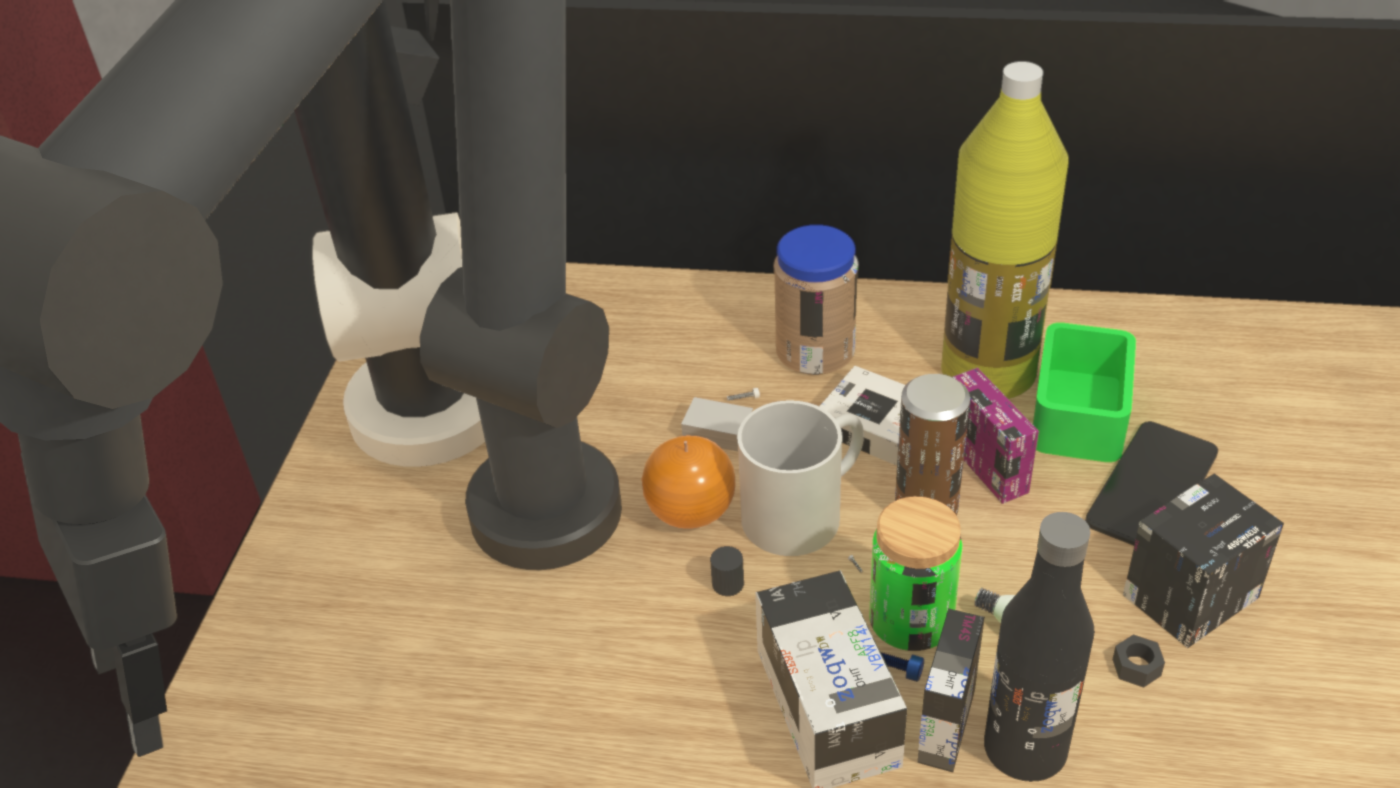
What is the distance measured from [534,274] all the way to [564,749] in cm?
34.7

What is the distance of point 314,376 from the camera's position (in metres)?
2.798

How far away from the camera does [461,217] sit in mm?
1018

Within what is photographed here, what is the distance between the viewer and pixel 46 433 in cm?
65.5

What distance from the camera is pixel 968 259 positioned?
120.7cm

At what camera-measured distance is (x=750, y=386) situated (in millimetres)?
1326

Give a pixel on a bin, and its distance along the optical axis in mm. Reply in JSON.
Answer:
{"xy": [1087, 382], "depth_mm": 1302}

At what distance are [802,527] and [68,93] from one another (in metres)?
1.293

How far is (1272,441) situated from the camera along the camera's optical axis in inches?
48.79

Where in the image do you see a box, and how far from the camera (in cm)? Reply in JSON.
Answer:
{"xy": [998, 439], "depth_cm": 116.8}

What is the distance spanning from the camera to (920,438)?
3.645ft

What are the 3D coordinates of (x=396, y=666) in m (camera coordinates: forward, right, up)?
(1.108, -0.236, -0.212)

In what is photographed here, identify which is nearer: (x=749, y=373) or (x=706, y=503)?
(x=706, y=503)

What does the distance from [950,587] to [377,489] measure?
0.512 metres

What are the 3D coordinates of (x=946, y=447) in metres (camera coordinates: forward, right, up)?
(1.114, 0.193, -0.042)

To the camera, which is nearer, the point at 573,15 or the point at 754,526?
the point at 754,526

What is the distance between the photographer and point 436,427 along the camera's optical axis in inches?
49.40

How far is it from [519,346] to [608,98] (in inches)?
23.91

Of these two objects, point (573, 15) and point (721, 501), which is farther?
point (573, 15)
